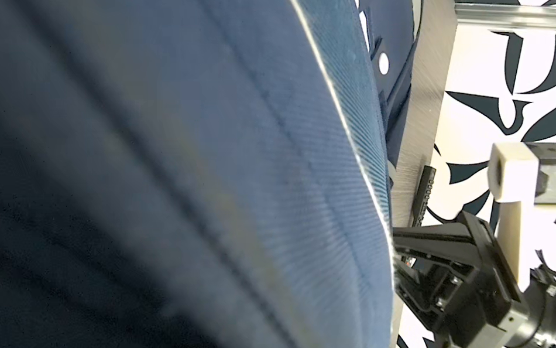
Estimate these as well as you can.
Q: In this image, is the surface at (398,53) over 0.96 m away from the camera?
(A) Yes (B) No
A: (B)
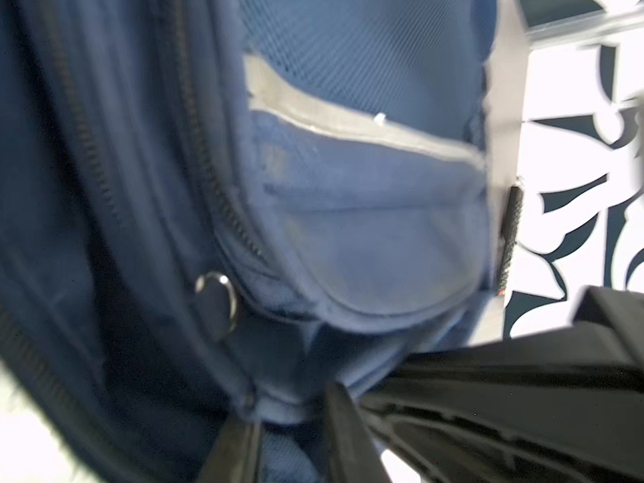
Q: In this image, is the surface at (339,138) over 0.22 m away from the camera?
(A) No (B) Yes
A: (A)
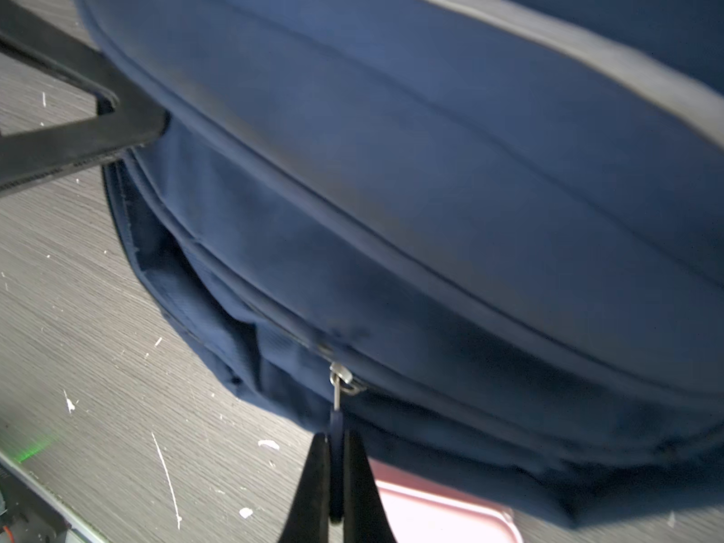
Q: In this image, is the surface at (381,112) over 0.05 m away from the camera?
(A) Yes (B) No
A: (A)
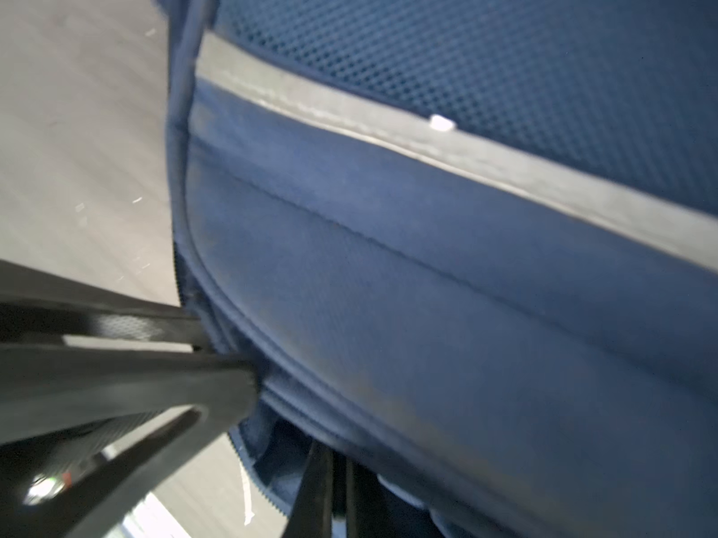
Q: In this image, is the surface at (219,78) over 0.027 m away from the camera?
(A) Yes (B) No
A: (A)
